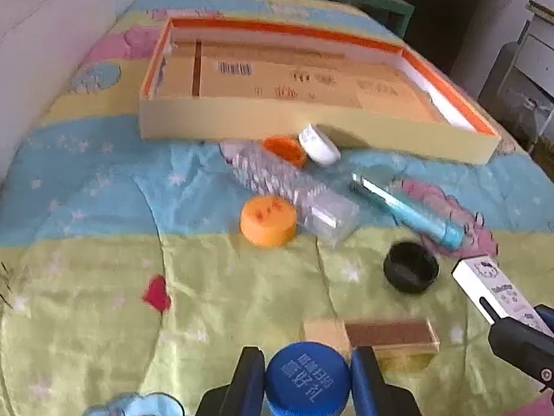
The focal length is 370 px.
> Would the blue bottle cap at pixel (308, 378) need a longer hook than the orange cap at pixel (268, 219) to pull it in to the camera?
no
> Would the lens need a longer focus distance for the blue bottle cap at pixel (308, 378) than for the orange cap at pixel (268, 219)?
no
